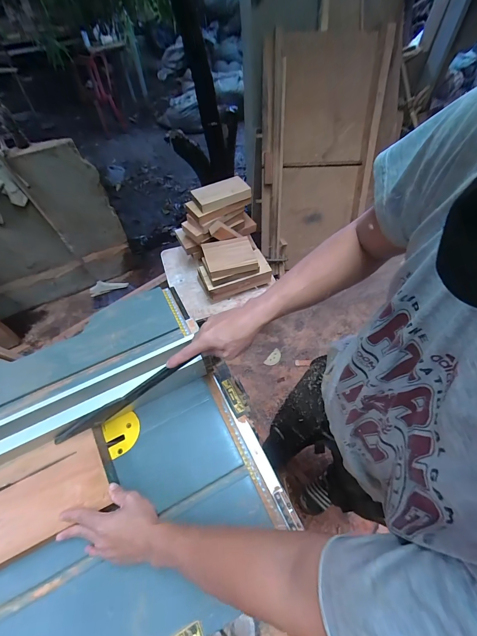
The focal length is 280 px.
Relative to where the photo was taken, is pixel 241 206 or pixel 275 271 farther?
pixel 275 271

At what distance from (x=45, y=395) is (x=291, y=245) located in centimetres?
162.0

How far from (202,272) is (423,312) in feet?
3.687

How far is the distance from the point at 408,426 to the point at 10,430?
67.6 cm

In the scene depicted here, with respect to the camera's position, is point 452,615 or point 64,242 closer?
point 452,615

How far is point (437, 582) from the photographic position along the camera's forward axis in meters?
0.187

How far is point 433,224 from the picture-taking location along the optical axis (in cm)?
23.8

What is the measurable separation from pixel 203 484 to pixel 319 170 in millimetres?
1857

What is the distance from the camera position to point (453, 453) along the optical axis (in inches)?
8.72

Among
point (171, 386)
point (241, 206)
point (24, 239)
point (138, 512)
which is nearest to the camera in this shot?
point (138, 512)

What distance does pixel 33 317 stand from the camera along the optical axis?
1.974 metres

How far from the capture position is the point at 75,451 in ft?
1.721

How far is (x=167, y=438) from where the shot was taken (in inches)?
22.56

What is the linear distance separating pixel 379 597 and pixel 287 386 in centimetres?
138.2

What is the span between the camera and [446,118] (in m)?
0.242

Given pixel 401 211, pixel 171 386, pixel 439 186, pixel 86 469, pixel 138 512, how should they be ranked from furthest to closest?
pixel 171 386 → pixel 86 469 → pixel 138 512 → pixel 401 211 → pixel 439 186

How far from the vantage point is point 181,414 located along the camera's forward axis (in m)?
0.591

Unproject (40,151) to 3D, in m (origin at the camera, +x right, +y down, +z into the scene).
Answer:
(-1.002, -0.844, 1.437)

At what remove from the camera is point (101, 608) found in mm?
435

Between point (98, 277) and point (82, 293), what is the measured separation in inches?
6.86

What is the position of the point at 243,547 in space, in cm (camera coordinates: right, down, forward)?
(0.5, 26.1, 32.3)

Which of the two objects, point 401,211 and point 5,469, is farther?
point 5,469

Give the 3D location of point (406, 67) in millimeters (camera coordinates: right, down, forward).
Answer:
(1217, -1807, 2053)
